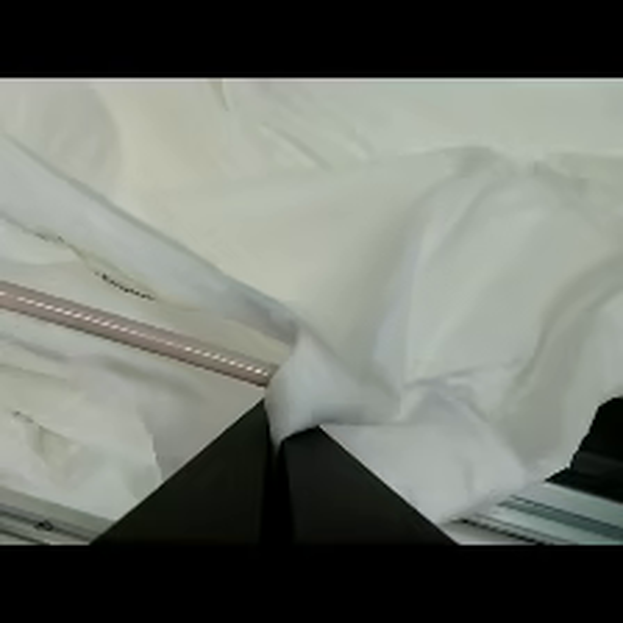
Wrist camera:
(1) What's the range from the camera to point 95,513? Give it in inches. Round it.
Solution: 16
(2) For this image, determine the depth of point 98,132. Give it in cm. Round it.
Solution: 36
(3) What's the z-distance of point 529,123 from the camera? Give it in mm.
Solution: 326
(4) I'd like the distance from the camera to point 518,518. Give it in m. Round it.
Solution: 0.38
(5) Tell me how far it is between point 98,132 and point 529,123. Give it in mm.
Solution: 233
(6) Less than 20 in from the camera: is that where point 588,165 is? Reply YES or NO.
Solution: YES.
